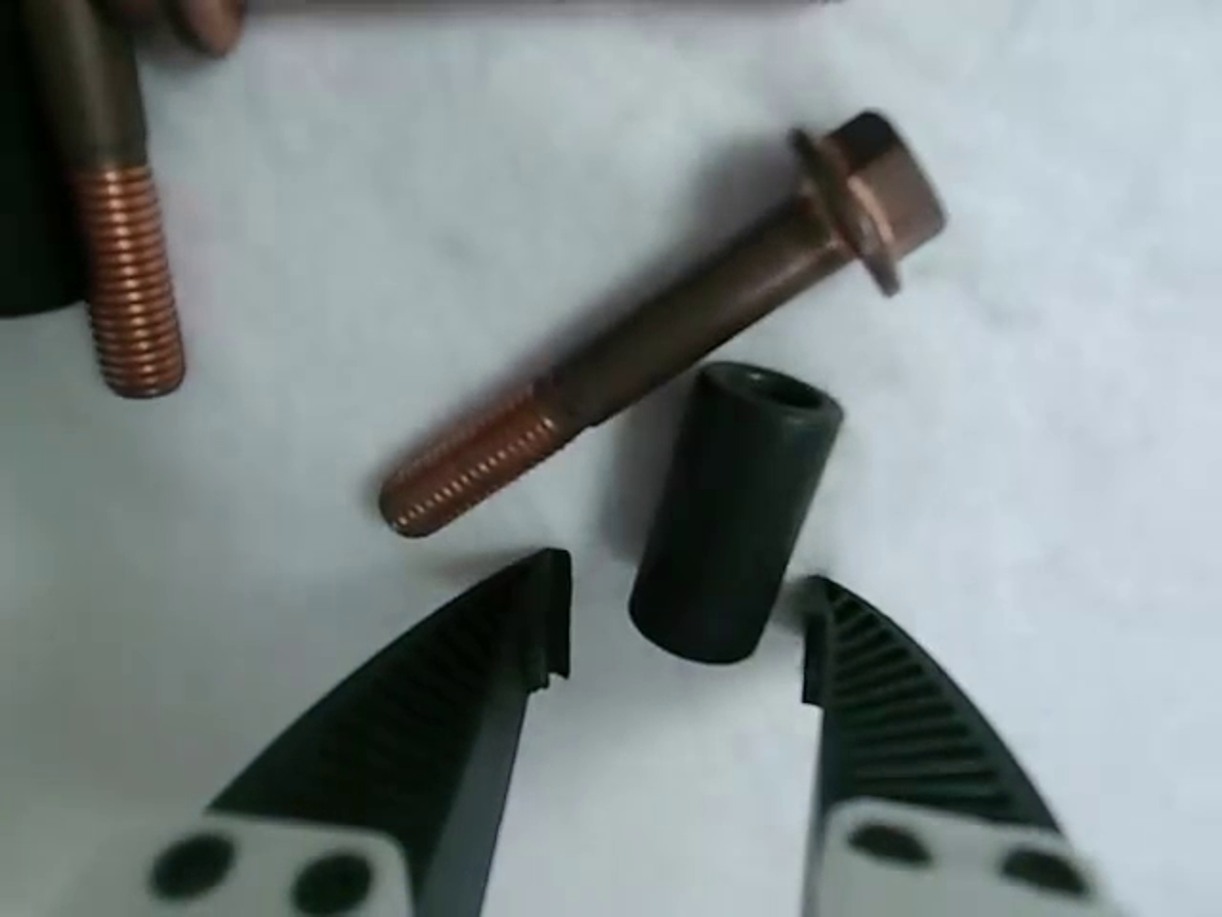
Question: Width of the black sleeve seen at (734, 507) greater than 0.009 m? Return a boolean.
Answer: True

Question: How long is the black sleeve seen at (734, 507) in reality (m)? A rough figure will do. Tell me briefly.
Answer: 0.04 m, roughly.

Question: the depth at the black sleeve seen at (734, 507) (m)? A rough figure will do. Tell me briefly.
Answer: Roughly 0.12 m from the viewpoint.

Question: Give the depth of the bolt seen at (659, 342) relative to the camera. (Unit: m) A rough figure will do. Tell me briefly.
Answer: Looks like 0.11 m.

